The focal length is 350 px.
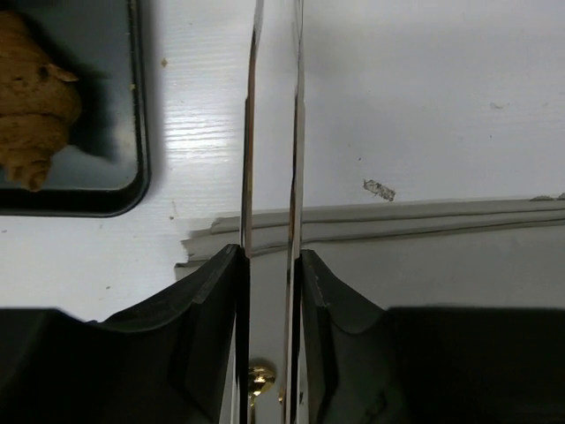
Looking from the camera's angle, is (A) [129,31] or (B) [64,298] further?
(B) [64,298]

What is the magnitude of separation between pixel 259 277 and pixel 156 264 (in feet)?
0.303

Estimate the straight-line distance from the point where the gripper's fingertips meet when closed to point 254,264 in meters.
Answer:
0.152

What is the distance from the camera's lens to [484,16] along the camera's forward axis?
0.858 feet

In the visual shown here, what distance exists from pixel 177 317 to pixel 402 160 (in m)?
0.260

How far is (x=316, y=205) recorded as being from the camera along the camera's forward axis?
29.9 centimetres

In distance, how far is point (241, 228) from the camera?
0.293 meters

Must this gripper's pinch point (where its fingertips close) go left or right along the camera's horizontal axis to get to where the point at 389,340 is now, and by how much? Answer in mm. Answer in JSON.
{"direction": "right", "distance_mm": 18}

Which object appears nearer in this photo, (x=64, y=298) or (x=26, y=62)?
(x=26, y=62)

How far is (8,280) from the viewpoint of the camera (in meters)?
0.303

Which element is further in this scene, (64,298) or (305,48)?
(64,298)

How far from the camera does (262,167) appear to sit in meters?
0.286

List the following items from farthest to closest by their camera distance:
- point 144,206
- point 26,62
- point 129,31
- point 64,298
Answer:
point 64,298, point 144,206, point 129,31, point 26,62

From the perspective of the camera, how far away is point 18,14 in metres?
0.244

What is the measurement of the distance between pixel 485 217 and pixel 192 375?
29.5 centimetres

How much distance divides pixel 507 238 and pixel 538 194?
53 millimetres

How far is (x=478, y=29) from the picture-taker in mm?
264

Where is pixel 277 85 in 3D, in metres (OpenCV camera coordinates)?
(-0.004, -0.101, 0.268)

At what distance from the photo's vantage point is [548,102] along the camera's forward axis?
28.3 centimetres

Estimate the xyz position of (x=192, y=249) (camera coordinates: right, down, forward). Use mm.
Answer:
(-76, 29, 293)

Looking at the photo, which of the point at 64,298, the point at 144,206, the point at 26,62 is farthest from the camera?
the point at 64,298

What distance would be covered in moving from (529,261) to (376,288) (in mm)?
143

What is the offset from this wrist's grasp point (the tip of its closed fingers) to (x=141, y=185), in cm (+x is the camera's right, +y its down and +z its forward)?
(-10.0, -3.9, 11.2)

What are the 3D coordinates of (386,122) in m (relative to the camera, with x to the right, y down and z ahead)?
(0.084, -0.076, 0.281)

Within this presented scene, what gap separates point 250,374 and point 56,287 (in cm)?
19.4

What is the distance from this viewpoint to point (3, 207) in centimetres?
26.8

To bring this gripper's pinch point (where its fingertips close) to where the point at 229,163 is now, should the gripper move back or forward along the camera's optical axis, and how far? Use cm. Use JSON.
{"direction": "forward", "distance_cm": 13.4}
